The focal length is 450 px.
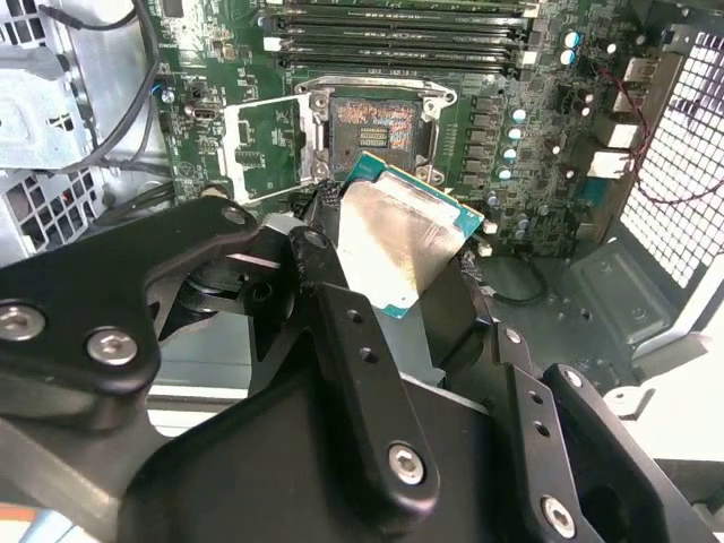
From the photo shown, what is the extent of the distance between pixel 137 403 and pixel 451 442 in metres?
0.051

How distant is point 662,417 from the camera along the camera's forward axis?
0.777 ft

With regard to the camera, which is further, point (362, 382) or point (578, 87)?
point (578, 87)

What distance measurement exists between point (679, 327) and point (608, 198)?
0.374 feet

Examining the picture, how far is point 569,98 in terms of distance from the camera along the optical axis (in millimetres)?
276

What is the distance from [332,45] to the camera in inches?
10.49

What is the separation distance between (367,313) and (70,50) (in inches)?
12.18

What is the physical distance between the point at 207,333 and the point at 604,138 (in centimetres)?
27.2

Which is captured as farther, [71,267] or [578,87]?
[578,87]

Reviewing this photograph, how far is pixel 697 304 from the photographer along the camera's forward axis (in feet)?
0.695

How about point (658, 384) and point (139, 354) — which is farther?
point (658, 384)

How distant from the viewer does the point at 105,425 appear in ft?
0.193

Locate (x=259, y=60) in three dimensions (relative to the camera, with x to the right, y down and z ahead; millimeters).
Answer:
(-62, -129, 275)

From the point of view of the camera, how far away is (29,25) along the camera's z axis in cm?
26.1

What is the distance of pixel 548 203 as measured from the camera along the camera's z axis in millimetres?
327

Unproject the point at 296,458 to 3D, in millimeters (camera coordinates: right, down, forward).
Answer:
(-9, 27, 63)

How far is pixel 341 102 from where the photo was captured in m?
0.285

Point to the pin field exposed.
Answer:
(379, 126)
